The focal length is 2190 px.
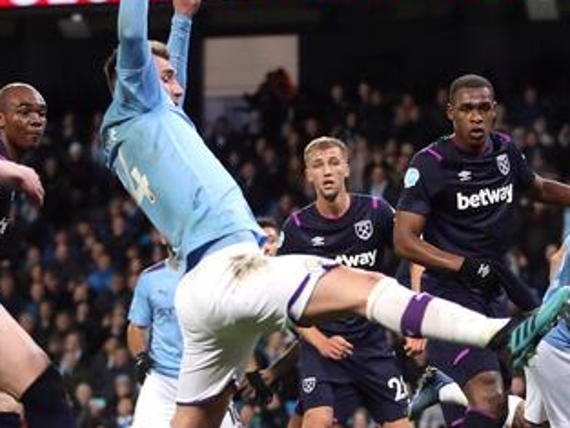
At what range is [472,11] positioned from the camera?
1024 inches

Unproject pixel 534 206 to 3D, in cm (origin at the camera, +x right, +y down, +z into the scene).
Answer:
(248, -7, 2180)

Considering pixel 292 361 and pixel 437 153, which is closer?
pixel 437 153

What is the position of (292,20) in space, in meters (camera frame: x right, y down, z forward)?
(0.09, -2.40, 27.26)

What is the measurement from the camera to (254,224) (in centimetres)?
798

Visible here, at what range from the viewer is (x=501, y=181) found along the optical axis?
11344 millimetres

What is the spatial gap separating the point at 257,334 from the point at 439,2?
18.1m

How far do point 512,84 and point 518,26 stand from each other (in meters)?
1.04

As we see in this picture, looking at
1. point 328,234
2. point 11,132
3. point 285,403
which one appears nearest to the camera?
point 11,132

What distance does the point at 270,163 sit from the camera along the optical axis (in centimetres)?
2357

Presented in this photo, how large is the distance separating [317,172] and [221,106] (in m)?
15.5

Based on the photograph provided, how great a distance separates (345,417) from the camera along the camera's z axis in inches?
495

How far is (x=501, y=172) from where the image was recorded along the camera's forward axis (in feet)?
37.2

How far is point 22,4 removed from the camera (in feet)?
78.0

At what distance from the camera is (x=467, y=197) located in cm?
1132

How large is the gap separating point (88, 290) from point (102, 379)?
160 centimetres

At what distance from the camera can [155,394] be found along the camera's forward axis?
13231mm

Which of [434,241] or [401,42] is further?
[401,42]

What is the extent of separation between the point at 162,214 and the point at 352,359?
4.45m

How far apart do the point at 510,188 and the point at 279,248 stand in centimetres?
217

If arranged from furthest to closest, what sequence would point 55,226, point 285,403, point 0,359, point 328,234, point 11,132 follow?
point 55,226
point 285,403
point 328,234
point 11,132
point 0,359

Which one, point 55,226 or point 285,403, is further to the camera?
point 55,226

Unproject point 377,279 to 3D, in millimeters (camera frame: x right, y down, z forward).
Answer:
(321, 227, 7597)
